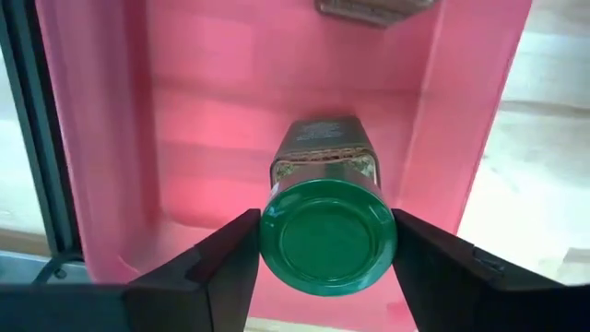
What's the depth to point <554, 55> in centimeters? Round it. Approximately 17 cm.
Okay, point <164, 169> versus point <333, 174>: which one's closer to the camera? I'd say point <333, 174>.
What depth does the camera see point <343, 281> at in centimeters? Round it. Approximately 9 cm.
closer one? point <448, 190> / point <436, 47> Point <436, 47>, by the look of it.
